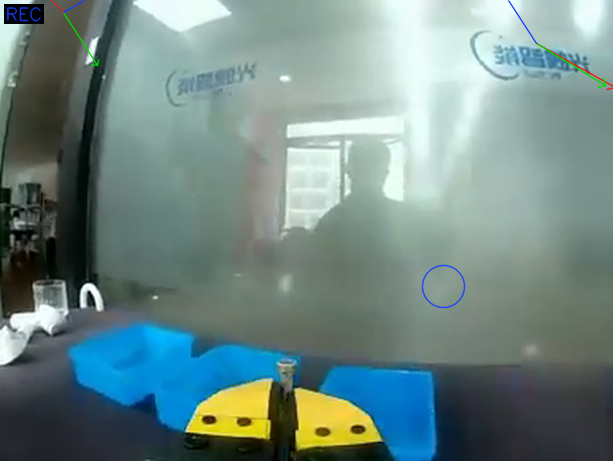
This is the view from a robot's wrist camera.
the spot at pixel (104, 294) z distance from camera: 77.1 centimetres
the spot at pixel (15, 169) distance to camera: 116.2 centimetres
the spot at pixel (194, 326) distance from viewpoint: 67.1 centimetres
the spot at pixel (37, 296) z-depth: 53.7 centimetres
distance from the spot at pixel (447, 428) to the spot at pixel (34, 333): 70.9 centimetres
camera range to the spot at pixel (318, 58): 56.7 centimetres
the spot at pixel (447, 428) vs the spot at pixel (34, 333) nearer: The spot at pixel (447, 428)
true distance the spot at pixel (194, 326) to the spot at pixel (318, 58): 59.8 centimetres
